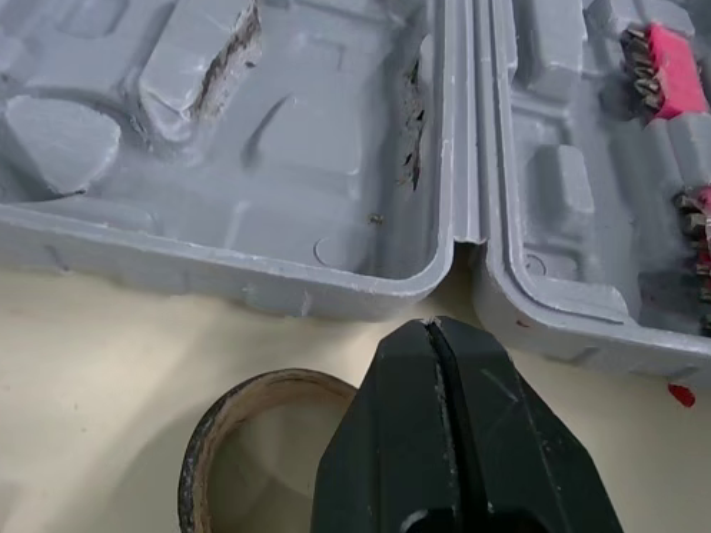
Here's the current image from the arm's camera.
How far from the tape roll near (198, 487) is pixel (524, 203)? 10.9 centimetres
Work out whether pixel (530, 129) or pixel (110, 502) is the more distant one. pixel (530, 129)
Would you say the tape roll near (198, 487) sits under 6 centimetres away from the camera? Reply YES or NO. NO
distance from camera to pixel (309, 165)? 15.1 centimetres
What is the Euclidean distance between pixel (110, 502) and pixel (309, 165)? 9.2 centimetres
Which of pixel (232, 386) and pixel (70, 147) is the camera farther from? pixel (70, 147)
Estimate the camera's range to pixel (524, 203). 15.5 centimetres
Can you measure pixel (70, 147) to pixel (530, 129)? 12.7 centimetres
